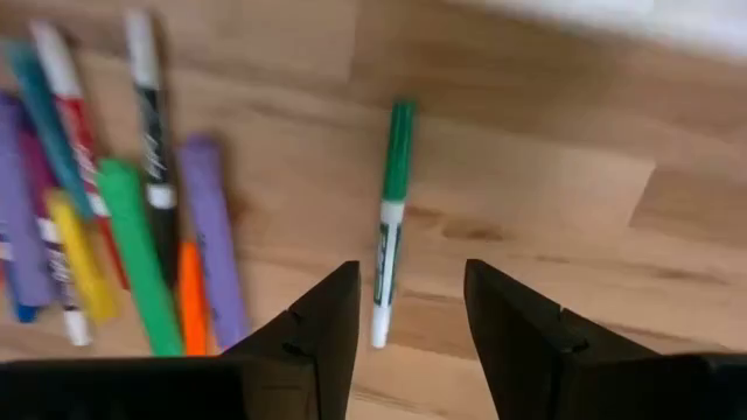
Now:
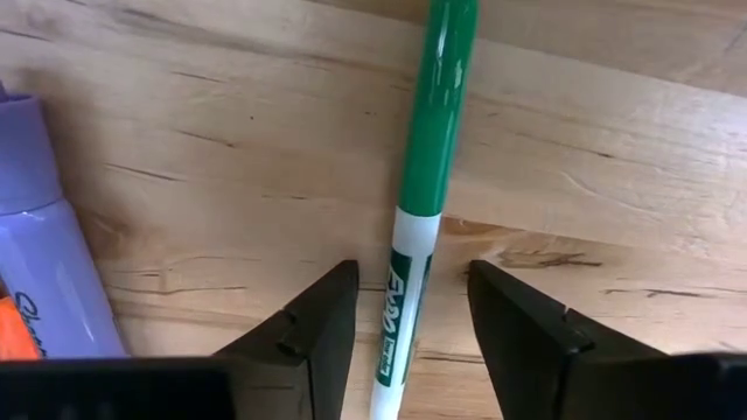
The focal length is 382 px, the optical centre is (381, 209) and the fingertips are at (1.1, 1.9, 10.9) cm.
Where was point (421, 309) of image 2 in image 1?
[400, 262]
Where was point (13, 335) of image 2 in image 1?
[190, 264]
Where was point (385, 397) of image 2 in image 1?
[378, 313]
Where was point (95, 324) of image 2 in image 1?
[229, 259]
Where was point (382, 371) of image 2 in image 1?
[376, 297]
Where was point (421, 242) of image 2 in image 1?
[394, 216]
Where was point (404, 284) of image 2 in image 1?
[385, 240]
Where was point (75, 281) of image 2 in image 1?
[223, 235]
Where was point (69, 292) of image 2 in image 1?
[220, 240]
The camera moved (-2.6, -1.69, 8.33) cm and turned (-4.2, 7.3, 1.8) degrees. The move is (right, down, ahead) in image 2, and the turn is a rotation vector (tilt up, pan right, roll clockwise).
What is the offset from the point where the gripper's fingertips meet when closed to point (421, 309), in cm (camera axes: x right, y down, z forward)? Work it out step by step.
In image 1: (400, 262)
Lens distortion: small
Corrected for the turn = (400, 262) rotated by (4.2, -7.3, -1.8) degrees = (352, 234)
Parallax in y = 234 - 309 = -75 px
Pixels from centre = 234 - 209 = 25 px
Depth = (focal length * move down - pixels from centre * move ahead) / parallax = (382 * (-1.69) - 25 * 8.33) / (-75) = (-645.58 - 208.25) / (-75) = -853.83 / (-75) = 11.4 cm
Right of the camera = (x - centre x) * depth / focal length = (421 - 381) * 11.4 / 382 = 1.2 cm
Down from the camera = (y - centre y) * depth / focal length = (309 - 209) * 11.4 / 382 = 3.0 cm
From the fingertips = (right, down, depth) - fingertips = (1.2, 3.0, 11.4) - (1.1, 1.9, 10.9) = (0.1, 1.1, 0.5) cm
Between the fingers? maybe
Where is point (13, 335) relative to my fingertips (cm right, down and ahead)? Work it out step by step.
In image 1: (190, 264)
Lens distortion: small
Corrected for the turn = (190, 264) rotated by (4.2, -7.3, -1.8) degrees = (128, 246)
Parallax in x = 128 - 13 = 115 px
Pixels from centre = 128 - 381 = -253 px
Depth = (focal length * move right - pixels from centre * move ahead) / parallax = (382 * (-2.6) - (-253) * 8.33) / 115 = (-993.2 - (-2107.49)) / 115 = 1114.29 / 115 = 9.7 cm
Right of the camera = (x - centre x) * depth / focal length = (13 - 381) * 9.7 / 382 = -9.3 cm
Down from the camera = (y - centre y) * depth / focal length = (335 - 209) * 9.7 / 382 = 3.2 cm
From the fingertips = (right, down, depth) - fingertips = (-9.3, 3.2, 9.7) - (1.1, 1.9, 10.9) = (-10.4, 1.3, -1.2) cm
Between the fingers? no
